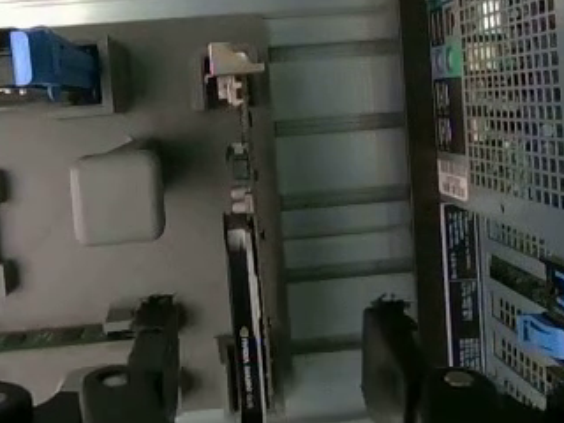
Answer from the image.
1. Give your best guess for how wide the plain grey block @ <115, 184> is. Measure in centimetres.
2.9 cm.
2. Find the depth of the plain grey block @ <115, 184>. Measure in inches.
8.8 in.
